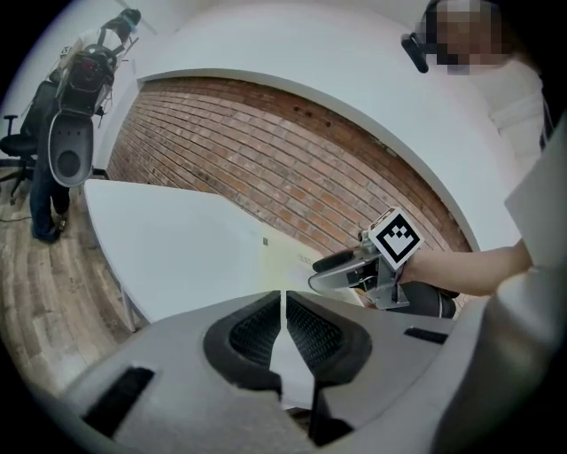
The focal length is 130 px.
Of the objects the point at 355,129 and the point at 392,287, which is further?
the point at 355,129

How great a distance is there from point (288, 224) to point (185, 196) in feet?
1.512

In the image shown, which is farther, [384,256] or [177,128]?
[177,128]

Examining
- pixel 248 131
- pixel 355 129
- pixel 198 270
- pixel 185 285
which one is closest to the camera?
pixel 185 285

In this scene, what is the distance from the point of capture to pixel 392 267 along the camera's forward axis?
6.14 inches

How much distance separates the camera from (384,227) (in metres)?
0.167

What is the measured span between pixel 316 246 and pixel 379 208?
1.252ft

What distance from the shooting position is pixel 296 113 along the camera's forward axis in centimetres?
59.4

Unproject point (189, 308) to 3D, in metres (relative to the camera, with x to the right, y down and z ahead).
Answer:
(-0.114, 0.100, 0.126)

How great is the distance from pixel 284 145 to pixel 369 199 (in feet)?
1.667

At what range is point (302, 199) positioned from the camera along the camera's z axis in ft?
2.107

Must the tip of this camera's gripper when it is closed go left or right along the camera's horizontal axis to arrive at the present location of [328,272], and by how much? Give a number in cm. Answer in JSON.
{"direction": "right", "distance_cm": 6.5}

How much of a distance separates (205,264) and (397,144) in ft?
2.745

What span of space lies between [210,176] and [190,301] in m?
0.743

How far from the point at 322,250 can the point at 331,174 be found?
0.383 meters

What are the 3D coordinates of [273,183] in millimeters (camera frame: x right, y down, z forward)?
(-52, -209, 652)

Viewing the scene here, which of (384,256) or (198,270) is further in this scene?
(198,270)

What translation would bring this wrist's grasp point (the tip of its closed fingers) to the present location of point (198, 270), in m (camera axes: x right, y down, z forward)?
(-0.145, 0.018, 0.077)

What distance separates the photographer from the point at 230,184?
68.1 centimetres

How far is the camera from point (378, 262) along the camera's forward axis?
0.170 metres

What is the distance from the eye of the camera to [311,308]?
0.255 ft

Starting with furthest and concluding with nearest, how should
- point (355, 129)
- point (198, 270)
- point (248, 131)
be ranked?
1. point (248, 131)
2. point (355, 129)
3. point (198, 270)

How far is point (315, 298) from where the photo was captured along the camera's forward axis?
0.091m

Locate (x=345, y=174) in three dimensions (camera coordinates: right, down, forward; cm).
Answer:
(30.2, -25.4, 60.2)

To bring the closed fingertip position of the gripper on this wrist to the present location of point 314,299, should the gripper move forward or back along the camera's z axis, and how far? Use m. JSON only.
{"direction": "back", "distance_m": 0.020}

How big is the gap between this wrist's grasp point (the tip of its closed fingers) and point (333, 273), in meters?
0.115

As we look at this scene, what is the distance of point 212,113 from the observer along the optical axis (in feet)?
2.139
